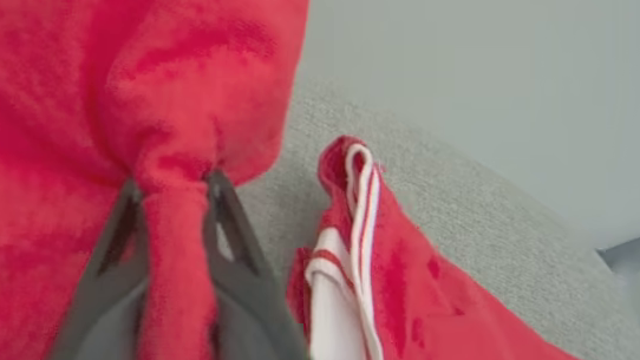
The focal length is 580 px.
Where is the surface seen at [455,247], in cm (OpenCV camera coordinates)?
(6.0, 3.1, 30.4)

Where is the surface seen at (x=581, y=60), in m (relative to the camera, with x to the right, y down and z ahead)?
(0.241, -0.116, 0.638)

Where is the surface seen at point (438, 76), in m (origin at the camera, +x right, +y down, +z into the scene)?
(0.120, -0.111, 0.671)

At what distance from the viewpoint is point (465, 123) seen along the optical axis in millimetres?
721

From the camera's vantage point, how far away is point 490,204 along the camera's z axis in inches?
13.60

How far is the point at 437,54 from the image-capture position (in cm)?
65.1

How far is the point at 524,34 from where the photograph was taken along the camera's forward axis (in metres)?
0.626

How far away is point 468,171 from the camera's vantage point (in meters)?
0.351

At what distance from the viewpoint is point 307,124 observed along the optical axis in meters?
0.279

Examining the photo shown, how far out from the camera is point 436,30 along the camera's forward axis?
24.71 inches

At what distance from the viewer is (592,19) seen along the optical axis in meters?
0.605

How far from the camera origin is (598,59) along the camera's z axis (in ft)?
2.083
